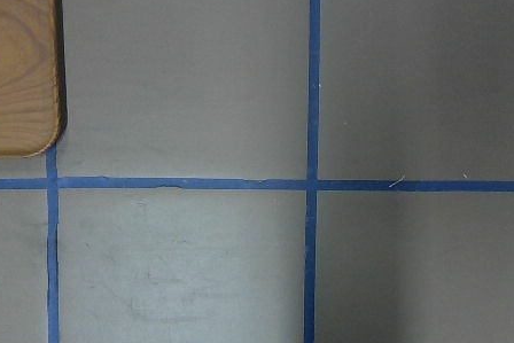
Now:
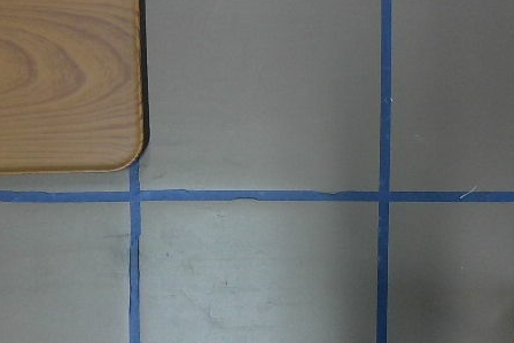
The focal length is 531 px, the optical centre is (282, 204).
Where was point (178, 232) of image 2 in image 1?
[98, 221]
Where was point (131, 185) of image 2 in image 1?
[48, 171]
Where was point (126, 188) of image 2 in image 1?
[43, 175]
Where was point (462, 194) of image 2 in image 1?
[391, 183]
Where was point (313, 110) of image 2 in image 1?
[239, 95]
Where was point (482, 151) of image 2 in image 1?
[412, 140]
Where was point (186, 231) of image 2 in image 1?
[106, 220]
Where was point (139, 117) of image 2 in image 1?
[54, 100]
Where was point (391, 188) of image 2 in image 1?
[319, 177]
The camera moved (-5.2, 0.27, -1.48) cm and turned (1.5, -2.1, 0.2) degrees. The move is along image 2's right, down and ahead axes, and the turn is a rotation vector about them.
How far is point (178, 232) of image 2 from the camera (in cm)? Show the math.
In image 1: (98, 221)
Lens distortion: small
With the camera's turn undone = (98, 221) rotated by (-1.5, 2.1, -0.2) degrees = (119, 235)
Disparity in x = 119 - 178 = -59 px
Pixels from centre = 119 - 282 = -163 px
Depth = (focal length · move right - pixels from centre · move ahead) / disparity = (531 · (-5.2) - (-163) · (-1.48)) / (-59) = (-2761.2 - 241.24) / (-59) = -3002.44 / (-59) = 50.9 cm
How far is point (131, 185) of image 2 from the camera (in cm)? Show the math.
In image 1: (48, 171)
Lens distortion: small
With the camera's turn undone = (48, 171) rotated by (-1.5, 2.1, -0.2) degrees = (71, 186)
Disparity in x = 71 - 131 = -60 px
Pixels from centre = 71 - 282 = -211 px
Depth = (focal length · move right - pixels from centre · move ahead) / disparity = (531 · (-5.2) - (-211) · (-1.48)) / (-60) = (-2761.2 - 312.28) / (-60) = -3073.48 / (-60) = 51.2 cm
